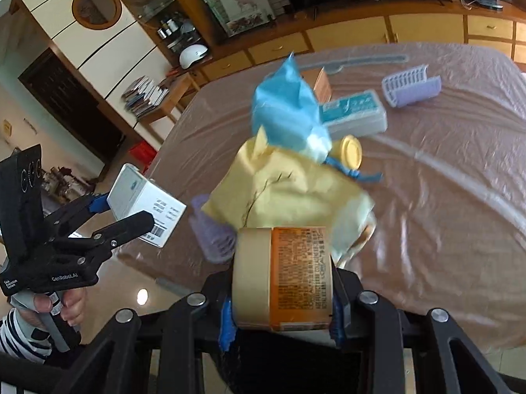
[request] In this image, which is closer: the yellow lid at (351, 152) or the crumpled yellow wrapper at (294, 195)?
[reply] the crumpled yellow wrapper
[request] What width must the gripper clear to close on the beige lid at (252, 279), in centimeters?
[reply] 1.4 cm
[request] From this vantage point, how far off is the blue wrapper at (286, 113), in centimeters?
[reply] 23.0 cm
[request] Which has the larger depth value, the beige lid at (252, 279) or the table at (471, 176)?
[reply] the table
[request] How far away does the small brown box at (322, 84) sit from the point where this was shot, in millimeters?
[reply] 291 mm
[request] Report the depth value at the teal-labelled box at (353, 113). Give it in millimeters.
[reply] 252 mm
